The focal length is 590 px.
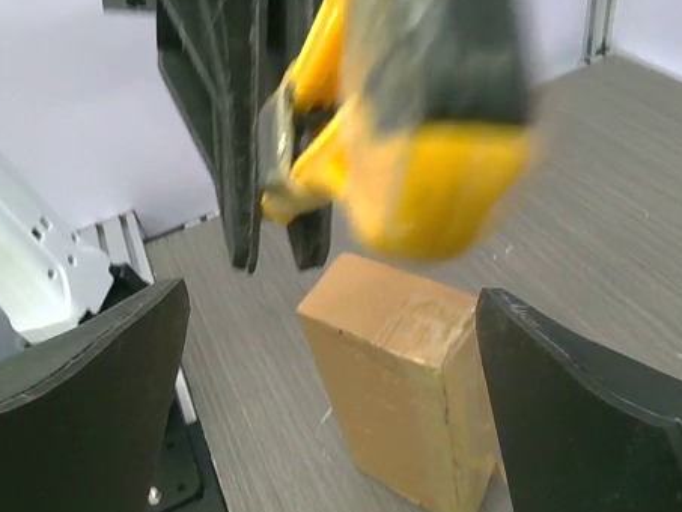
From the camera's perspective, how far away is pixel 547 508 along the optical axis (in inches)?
4.09

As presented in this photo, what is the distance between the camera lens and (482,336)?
0.484ft

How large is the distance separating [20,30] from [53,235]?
0.320 m

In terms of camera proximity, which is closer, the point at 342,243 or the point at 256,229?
the point at 256,229

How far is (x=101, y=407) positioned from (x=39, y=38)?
23.74 inches

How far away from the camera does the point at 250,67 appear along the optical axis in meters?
0.135

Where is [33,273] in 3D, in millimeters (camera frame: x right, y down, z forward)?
(-190, 11, 363)

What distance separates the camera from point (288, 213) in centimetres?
14.5

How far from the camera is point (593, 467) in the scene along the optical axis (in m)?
0.085

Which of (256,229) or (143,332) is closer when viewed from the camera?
(143,332)

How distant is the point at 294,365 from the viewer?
53.0cm

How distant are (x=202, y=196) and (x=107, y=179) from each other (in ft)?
0.395

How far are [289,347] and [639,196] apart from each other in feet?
1.287

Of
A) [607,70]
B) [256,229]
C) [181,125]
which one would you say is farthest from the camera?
[607,70]

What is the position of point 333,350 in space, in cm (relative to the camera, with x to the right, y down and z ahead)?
(-0.4, 5.3, 33.7)

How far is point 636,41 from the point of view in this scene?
82.9 cm

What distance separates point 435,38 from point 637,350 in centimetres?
48.4

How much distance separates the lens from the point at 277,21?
14.6 centimetres

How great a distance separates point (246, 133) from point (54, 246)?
0.286 m

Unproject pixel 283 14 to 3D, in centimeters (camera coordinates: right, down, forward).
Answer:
(-1.4, -6.0, 14.3)

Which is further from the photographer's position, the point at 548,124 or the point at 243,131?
the point at 548,124

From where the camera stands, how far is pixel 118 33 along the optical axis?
613mm

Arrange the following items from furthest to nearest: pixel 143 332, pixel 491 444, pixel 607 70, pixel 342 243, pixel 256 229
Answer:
pixel 607 70
pixel 342 243
pixel 491 444
pixel 256 229
pixel 143 332
